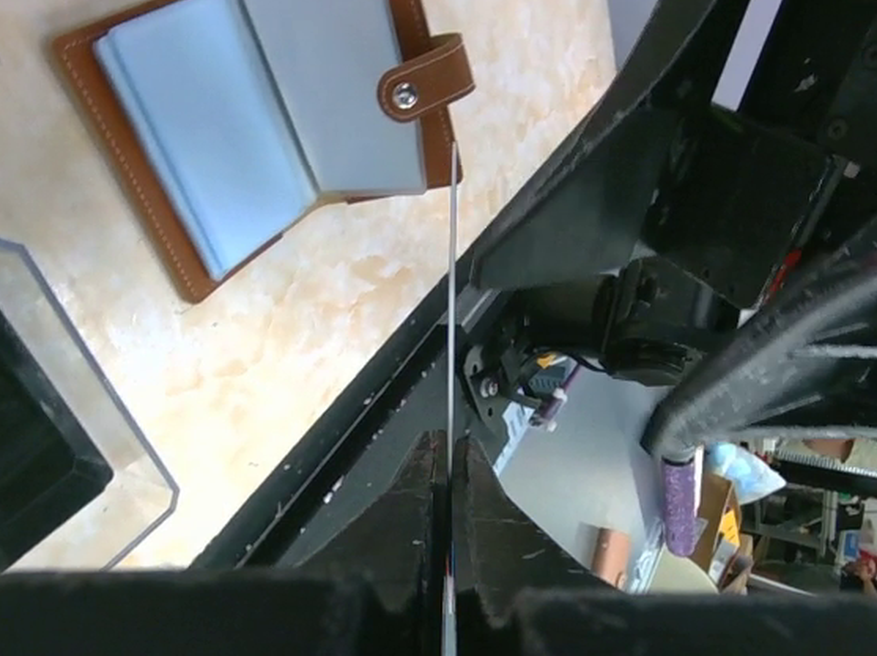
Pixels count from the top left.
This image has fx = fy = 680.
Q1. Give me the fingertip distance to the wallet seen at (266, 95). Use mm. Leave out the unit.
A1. 205

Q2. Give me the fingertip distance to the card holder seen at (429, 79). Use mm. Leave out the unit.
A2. 176

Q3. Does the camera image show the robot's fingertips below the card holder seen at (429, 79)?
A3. yes

